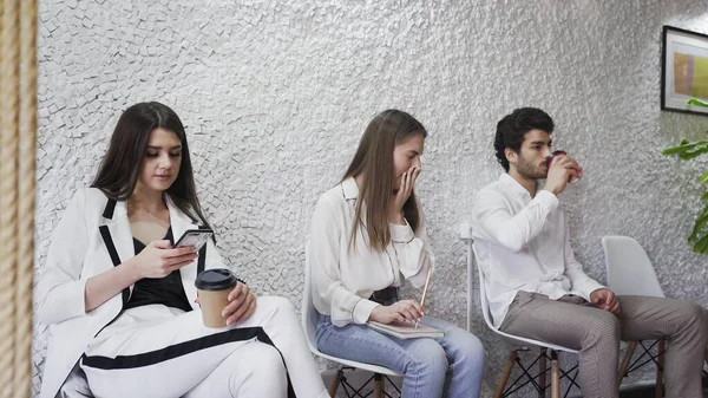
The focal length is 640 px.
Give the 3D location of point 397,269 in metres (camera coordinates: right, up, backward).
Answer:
(0.14, -0.24, -2.13)

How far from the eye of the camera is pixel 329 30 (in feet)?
8.13

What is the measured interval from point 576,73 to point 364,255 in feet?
5.60

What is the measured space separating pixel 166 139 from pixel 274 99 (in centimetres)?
68

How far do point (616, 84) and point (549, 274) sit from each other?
1.30m

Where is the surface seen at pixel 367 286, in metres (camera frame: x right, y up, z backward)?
(0.04, -0.28, -2.07)

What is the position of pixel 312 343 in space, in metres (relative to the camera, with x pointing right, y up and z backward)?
(-0.14, -0.47, -2.07)

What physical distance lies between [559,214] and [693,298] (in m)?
1.40

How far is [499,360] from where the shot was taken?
288 cm

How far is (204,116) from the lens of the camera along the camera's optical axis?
2.23m

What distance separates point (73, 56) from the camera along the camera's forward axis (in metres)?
2.02

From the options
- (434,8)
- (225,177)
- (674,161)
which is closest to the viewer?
(225,177)

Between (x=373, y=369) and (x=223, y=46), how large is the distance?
1.22 meters

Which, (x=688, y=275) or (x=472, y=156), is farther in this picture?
(x=688, y=275)

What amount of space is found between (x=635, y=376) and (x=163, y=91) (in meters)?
2.73

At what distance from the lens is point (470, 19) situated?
2.84 m

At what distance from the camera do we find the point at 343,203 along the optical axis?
7.02 feet

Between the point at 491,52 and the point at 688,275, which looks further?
the point at 688,275

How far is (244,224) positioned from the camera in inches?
90.4

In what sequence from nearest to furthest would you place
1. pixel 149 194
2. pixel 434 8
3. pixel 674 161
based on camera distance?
pixel 149 194
pixel 434 8
pixel 674 161

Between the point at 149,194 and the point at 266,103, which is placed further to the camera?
the point at 266,103

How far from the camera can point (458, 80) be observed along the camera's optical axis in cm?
280

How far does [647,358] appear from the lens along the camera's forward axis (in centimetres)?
338
